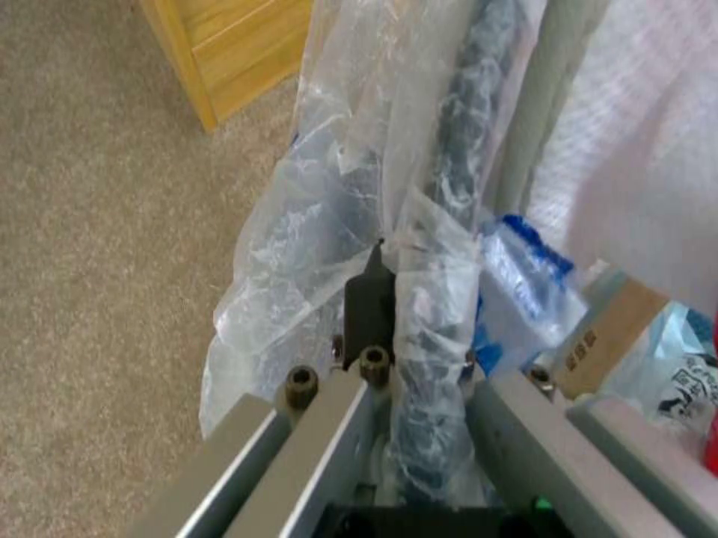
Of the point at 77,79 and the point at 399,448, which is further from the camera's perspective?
the point at 77,79

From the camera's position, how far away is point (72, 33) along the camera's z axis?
46.0 cm

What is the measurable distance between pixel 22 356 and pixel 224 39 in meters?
0.316

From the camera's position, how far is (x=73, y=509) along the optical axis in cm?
32.9

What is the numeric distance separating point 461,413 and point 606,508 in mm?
38

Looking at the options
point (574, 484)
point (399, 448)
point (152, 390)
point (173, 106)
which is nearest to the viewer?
point (574, 484)

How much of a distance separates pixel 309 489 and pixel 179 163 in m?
0.425

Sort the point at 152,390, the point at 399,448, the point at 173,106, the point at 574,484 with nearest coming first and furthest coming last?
the point at 574,484 → the point at 399,448 → the point at 152,390 → the point at 173,106

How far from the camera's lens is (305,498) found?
70 millimetres

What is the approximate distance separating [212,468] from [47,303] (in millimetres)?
421

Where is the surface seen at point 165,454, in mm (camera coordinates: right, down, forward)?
(-184, 133, 347)

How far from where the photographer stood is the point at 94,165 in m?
0.417

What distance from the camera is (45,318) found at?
37.2cm

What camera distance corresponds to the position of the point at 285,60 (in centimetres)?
44.8

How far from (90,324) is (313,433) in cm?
39.4

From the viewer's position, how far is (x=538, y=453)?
0.077 metres

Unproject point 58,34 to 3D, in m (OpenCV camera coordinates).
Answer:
(-0.380, -0.227, 0.458)

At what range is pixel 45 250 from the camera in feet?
1.280

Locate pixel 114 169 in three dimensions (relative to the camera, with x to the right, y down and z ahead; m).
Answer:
(-0.280, -0.089, 0.417)

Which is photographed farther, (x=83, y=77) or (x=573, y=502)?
(x=83, y=77)

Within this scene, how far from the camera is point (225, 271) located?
15.58 inches

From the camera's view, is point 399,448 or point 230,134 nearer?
point 399,448

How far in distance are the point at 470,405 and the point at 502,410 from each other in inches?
0.52
